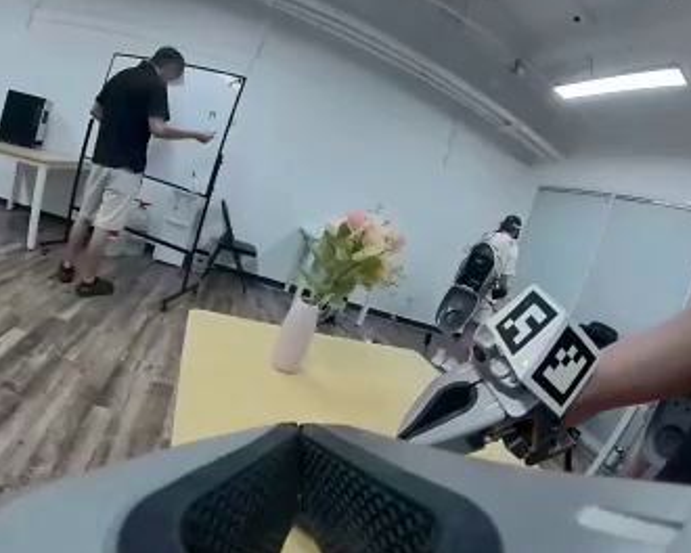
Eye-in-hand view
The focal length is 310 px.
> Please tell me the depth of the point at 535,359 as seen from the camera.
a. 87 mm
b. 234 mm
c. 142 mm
b
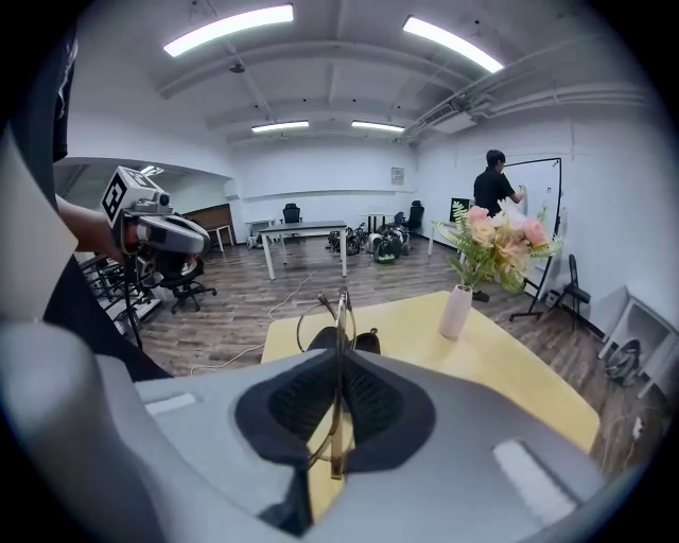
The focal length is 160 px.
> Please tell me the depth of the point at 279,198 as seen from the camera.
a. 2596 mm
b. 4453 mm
b
